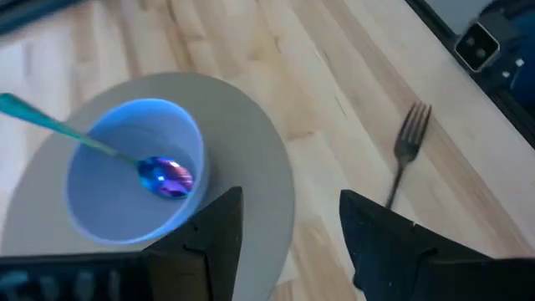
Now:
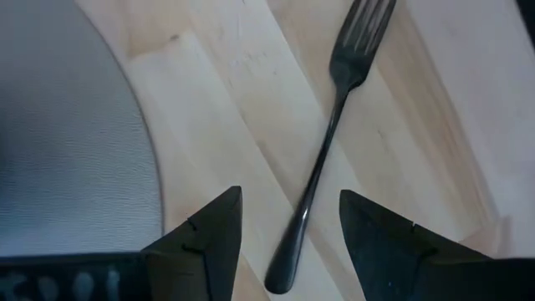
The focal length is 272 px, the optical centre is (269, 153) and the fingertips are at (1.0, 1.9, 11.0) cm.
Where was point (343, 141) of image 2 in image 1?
[405, 190]
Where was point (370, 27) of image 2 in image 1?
[416, 131]
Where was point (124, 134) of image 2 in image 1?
[280, 180]
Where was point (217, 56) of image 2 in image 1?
[332, 143]
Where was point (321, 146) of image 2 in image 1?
[390, 192]
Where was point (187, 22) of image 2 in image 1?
[317, 126]
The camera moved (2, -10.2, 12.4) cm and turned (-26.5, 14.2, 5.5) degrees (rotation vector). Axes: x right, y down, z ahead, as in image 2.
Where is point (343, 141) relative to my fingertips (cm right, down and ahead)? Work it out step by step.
Match in image 1: (405, 190)
Lens distortion: small
With the camera's turn undone = (405, 190) rotated by (26.5, -14.2, -5.5) degrees = (329, 53)
Parallax in y = 53 - 141 = -88 px
Pixels from centre = 53 - 153 = -100 px
Depth = (focal length · move down - pixels from centre · move ahead) / parallax = (272 · (-10.2) - (-100) · 12.4) / (-88) = (-2774.4 - (-1240)) / (-88) = -1534.4 / (-88) = 17.4 cm
Right of the camera = (x - centre x) · depth / focal length = (343 - 269) · 17.4 / 272 = 4.7 cm
Down from the camera = (y - centre y) · depth / focal length = (141 - 153) · 17.4 / 272 = -0.8 cm
Offset = (right, down, depth) - fingertips = (4.7, -0.8, 17.4) - (1.0, 1.9, 11.0) = (3.7, -2.7, 6.4) cm
Between the fingers? no
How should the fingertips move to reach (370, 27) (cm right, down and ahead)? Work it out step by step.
Match in image 1: (416, 131)
Lens distortion: small
With the camera's turn undone = (416, 131) rotated by (26.5, -14.2, -5.5) degrees = (344, -14)
Parallax in y = -14 - 27 = -41 px
Pixels from centre = -14 - 153 = -167 px
Depth = (focal length · move down - pixels from centre · move ahead) / parallax = (272 · (-10.2) - (-167) · 12.4) / (-41) = (-2774.4 - (-2070.8)) / (-41) = -703.6 / (-41) = 17.2 cm
Right of the camera = (x - centre x) · depth / focal length = (370 - 269) · 17.2 / 272 = 6.4 cm
Down from the camera = (y - centre y) · depth / focal length = (27 - 153) · 17.2 / 272 = -8.0 cm
Offset = (right, down, depth) - fingertips = (6.4, -8.0, 17.2) - (1.0, 1.9, 11.0) = (5.4, -9.9, 6.2) cm
Between the fingers? no
